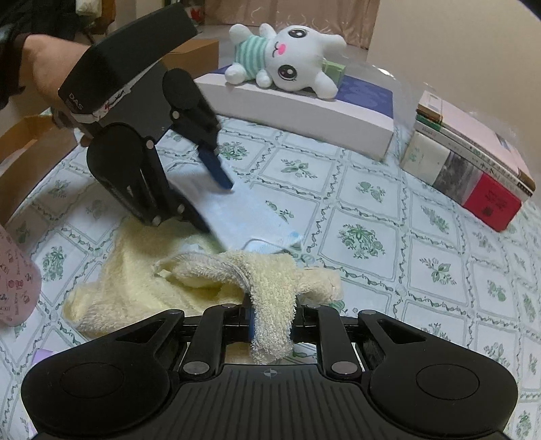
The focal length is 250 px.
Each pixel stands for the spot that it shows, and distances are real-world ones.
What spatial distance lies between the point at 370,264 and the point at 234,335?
7.41 inches

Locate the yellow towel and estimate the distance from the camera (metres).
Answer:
[189,271], 0.151 metres

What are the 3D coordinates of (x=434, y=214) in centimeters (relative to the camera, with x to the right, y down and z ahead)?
(22.6, -2.7, 29.4)

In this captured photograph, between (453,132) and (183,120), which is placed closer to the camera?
(183,120)

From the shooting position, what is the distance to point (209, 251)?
0.231m

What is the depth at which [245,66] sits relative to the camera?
1.144 ft

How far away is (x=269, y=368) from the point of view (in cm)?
5.7

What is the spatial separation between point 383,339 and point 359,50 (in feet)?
5.554

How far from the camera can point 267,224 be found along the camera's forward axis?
0.254m

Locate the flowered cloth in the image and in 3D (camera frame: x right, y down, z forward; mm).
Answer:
(372, 203), at (127, -37, 293)

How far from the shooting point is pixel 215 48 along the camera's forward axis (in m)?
0.493

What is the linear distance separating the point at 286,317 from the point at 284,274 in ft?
0.086

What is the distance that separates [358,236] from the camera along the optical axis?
0.849 ft

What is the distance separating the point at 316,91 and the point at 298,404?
1.318 feet

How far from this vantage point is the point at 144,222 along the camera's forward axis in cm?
18.5

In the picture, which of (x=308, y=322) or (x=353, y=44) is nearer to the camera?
(x=308, y=322)

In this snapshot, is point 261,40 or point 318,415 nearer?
point 318,415

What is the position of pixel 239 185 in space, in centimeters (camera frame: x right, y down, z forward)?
(-3.5, -5.6, 29.0)

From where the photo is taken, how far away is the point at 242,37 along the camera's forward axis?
32.2cm
